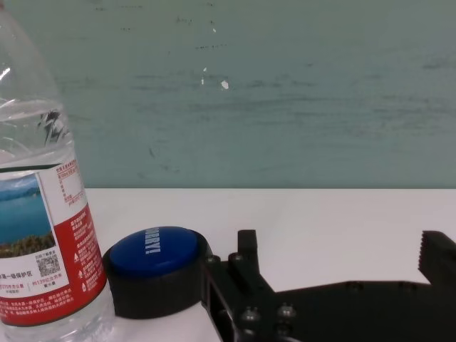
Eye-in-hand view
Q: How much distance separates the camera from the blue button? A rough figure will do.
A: Somewhere near 31cm.
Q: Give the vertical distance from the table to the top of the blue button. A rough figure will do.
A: It reaches 4cm.
